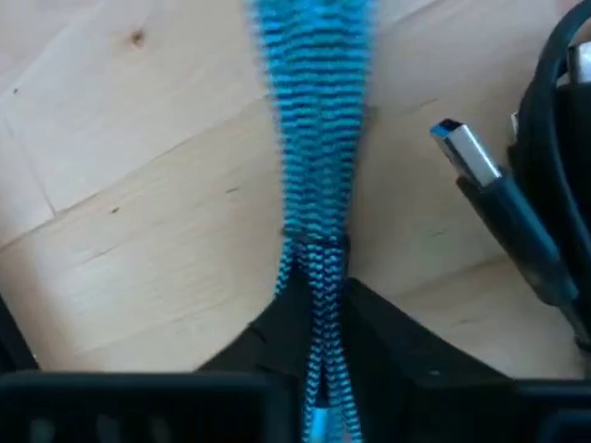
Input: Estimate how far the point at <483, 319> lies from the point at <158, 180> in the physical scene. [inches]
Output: 4 inches
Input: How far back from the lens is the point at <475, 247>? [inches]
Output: 4 inches
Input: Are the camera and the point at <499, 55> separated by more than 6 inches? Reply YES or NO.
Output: NO
